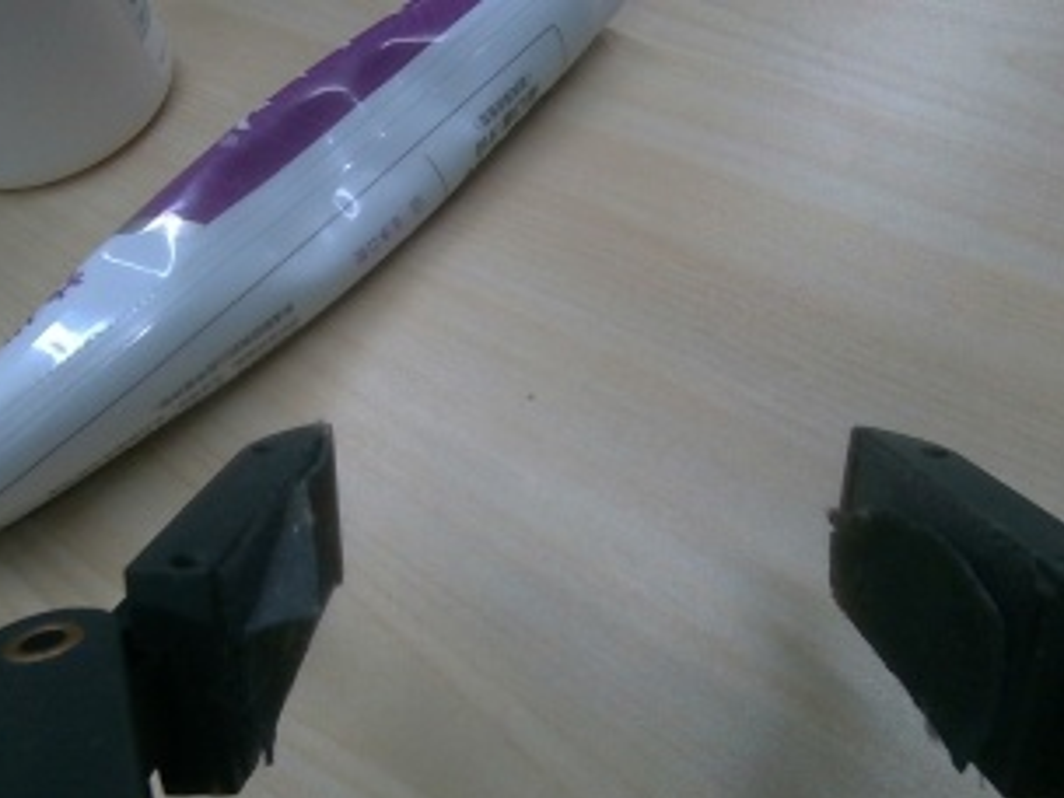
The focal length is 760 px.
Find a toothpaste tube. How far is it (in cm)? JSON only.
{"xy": [334, 166], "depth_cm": 14.7}
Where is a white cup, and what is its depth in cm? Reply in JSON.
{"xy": [8, 85], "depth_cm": 16.8}
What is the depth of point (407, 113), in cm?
15.3
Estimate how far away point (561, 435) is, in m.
0.140
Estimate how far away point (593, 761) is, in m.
0.113
